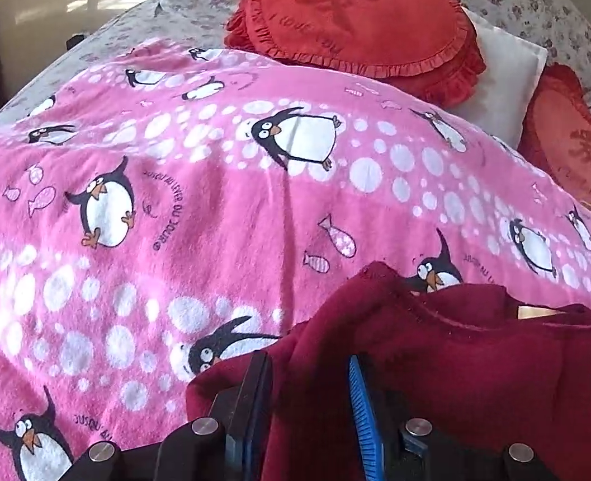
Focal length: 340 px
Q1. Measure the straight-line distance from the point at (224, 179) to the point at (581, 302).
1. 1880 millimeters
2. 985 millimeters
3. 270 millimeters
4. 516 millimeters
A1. 3

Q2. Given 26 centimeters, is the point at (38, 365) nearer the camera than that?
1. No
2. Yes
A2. 2

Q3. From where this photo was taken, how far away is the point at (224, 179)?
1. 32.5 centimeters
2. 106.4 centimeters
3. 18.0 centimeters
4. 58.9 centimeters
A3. 3

